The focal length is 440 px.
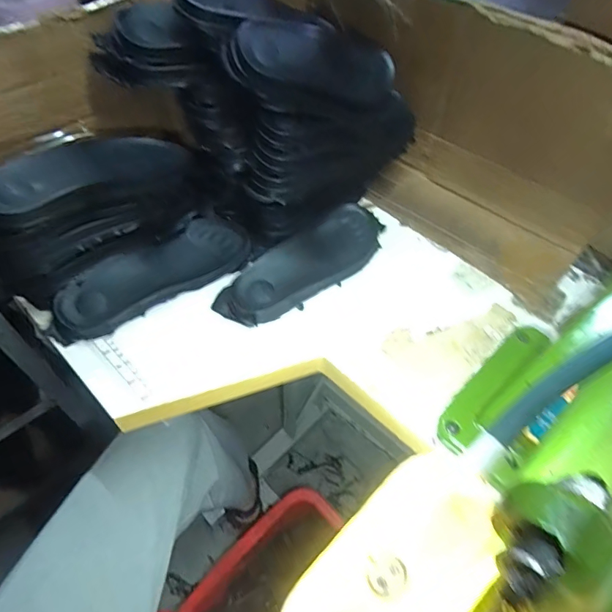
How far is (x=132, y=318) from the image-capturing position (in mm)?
517

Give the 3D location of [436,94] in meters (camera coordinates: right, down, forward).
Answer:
(0.179, -0.290, 0.606)

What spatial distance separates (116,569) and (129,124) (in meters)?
0.542

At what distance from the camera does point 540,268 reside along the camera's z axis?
23.36 inches

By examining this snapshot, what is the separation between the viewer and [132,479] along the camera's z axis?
0.556m

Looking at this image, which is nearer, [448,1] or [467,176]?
[448,1]

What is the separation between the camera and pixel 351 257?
1.897ft

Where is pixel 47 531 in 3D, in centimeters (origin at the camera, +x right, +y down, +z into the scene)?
(-29.9, 26.1, 51.1)

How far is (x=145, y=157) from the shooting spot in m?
0.552

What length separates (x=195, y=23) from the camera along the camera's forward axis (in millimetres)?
495

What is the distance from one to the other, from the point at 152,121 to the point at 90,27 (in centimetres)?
11.8

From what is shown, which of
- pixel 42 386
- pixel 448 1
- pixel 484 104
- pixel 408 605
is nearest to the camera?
pixel 408 605

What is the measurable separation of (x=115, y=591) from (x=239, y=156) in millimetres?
523

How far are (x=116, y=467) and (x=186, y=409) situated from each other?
6.80 inches

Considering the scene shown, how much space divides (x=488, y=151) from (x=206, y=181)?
0.394m

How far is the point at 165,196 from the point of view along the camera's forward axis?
0.545 meters

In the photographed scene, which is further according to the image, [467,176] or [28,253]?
[467,176]

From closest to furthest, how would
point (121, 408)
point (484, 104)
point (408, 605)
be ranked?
point (408, 605) → point (121, 408) → point (484, 104)

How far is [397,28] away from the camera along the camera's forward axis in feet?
1.919

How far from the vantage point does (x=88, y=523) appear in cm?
52.1

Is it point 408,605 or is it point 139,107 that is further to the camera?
point 139,107

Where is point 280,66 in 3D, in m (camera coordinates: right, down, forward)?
(-0.031, -0.283, 0.521)

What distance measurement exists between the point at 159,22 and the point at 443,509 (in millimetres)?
599
